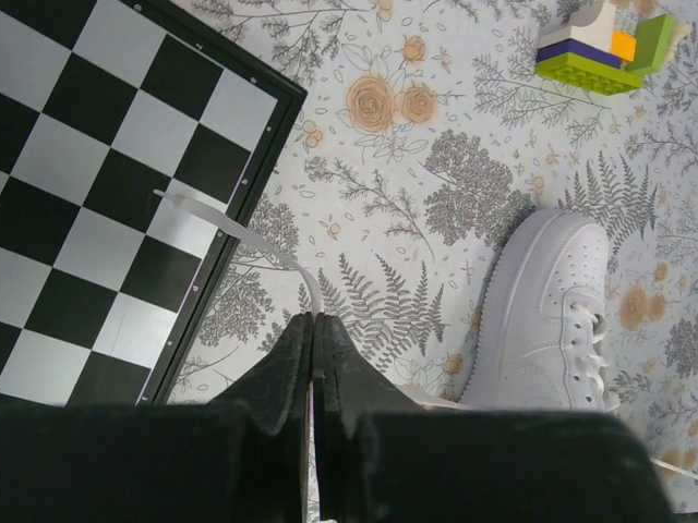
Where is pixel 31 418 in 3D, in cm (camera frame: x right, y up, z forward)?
(-2.2, -1.1, 3.1)

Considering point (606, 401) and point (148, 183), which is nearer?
point (148, 183)

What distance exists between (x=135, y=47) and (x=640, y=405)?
1.948ft

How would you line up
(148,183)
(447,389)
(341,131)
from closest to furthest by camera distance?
1. (148,183)
2. (341,131)
3. (447,389)

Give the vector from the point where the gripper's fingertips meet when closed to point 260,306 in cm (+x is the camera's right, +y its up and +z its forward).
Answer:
(-5.1, -1.1, 16.8)

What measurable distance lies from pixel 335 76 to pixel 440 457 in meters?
0.326

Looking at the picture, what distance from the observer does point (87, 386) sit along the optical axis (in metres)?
0.254

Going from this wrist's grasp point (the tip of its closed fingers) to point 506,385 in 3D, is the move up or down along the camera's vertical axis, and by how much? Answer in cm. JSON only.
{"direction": "down", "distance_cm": 7.6}

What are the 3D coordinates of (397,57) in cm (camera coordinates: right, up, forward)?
(3.5, 14.9, 34.5)

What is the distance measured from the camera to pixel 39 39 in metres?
0.227

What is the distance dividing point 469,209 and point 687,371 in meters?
0.390

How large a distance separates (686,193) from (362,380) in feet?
1.894

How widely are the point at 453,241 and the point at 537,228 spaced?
0.229ft

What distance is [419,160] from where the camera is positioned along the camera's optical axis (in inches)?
14.28

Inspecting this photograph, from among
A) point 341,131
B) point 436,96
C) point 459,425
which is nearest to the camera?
point 459,425

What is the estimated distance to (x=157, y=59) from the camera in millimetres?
252

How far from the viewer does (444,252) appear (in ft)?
1.258

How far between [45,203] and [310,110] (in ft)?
0.563

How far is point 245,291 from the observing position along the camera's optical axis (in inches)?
12.27

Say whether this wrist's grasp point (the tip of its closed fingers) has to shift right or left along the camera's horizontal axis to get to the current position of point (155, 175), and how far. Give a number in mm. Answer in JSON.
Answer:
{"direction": "left", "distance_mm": 99}

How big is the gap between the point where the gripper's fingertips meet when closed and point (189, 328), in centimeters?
15.8

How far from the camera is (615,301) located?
0.492 meters

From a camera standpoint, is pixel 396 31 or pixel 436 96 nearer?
pixel 396 31

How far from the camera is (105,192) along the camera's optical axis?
0.248m

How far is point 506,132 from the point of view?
40.0cm

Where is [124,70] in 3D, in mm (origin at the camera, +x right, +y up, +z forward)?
(-120, 103, 246)

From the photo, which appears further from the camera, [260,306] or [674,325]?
[674,325]
